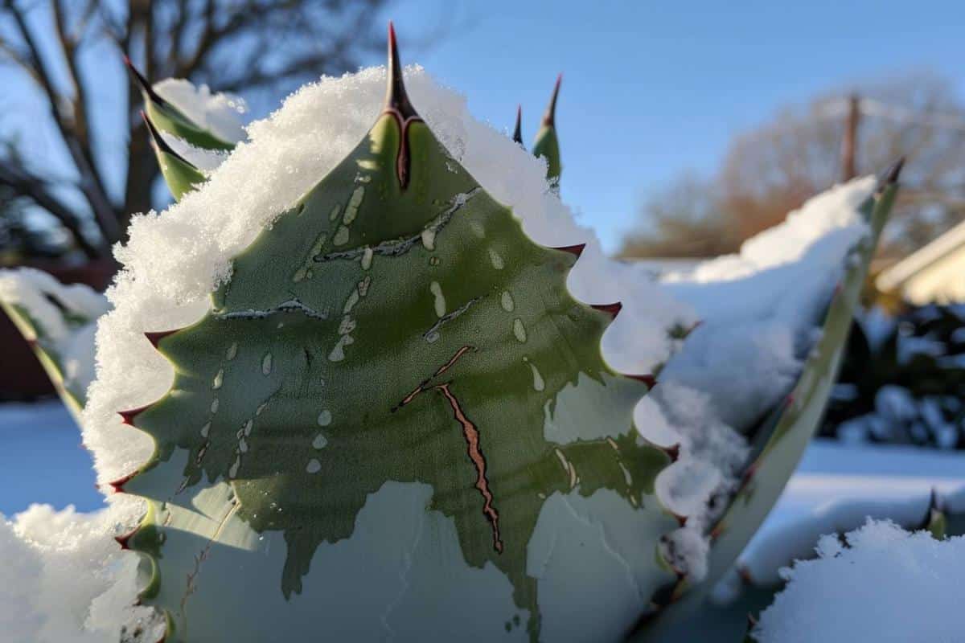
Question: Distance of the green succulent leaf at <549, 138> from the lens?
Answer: 40.1 centimeters

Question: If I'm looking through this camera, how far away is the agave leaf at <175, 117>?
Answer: 40.7 centimeters

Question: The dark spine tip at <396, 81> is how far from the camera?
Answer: 26.0 centimeters

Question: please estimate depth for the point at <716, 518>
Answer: 37.6 centimeters

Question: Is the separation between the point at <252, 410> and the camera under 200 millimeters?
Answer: nope

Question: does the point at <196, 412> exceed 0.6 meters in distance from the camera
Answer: nope

